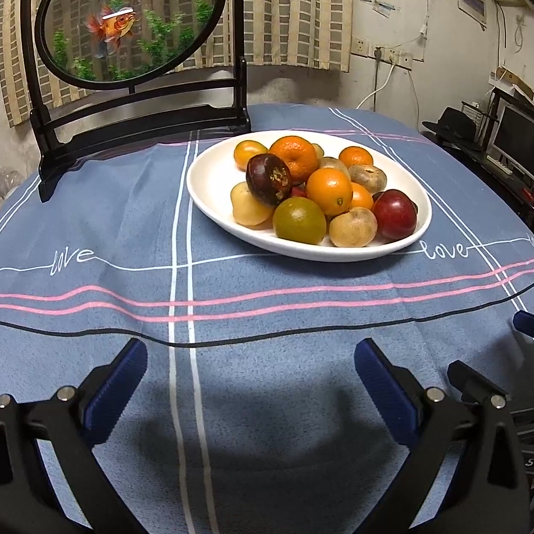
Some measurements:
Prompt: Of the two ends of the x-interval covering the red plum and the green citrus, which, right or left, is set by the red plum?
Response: right

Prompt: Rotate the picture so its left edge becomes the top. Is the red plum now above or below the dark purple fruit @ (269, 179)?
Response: below

